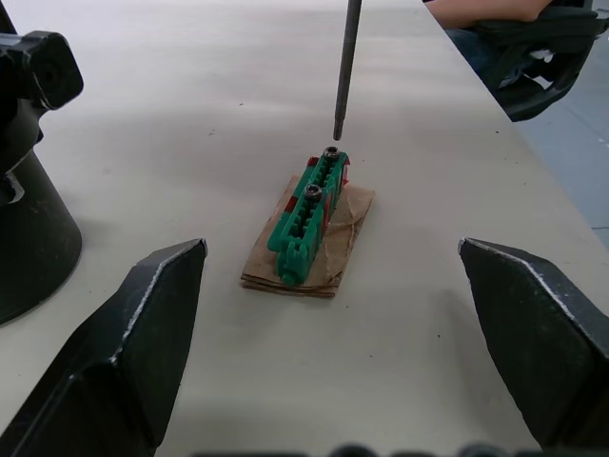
**Question:** Order the surface at (29, 136) and the surface at (37, 307) by distance to the camera: which is closest?
**Answer:** surface at (29, 136)

**Question:** What depth would a depth sensor at the camera report for the surface at (359, 391) in m?
**Answer:** 0.089

**Question:** From the camera's viewpoint, is the surface at (448, 400) closer in than the surface at (397, 280)? Yes or no?
**Answer:** Yes.

